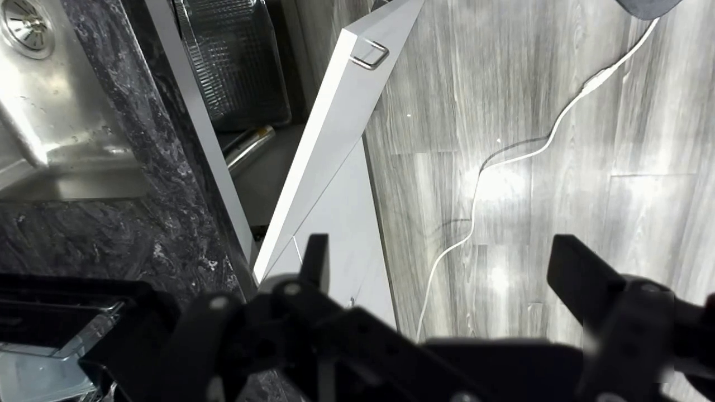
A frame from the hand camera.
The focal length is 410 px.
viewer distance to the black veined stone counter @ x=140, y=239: 26.4 inches.
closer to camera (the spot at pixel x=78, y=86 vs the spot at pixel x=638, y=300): The spot at pixel x=638, y=300.
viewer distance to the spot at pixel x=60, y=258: 29.9 inches.
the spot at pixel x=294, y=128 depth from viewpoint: 56.5 inches.
